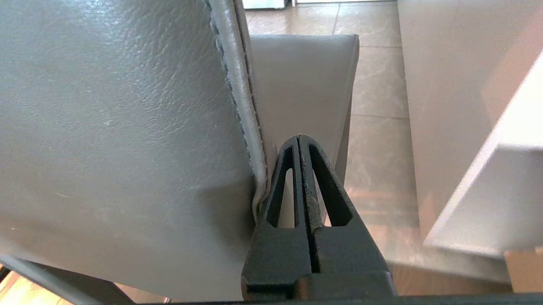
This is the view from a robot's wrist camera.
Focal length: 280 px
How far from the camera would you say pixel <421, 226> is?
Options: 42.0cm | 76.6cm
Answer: 76.6cm
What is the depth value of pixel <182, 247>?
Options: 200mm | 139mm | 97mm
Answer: 139mm
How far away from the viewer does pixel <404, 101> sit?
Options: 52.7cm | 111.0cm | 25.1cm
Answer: 111.0cm
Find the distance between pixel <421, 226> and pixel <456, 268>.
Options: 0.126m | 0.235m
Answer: 0.126m
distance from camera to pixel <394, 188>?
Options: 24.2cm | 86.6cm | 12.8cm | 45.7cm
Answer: 86.6cm
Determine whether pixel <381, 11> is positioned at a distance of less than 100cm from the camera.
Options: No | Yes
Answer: No
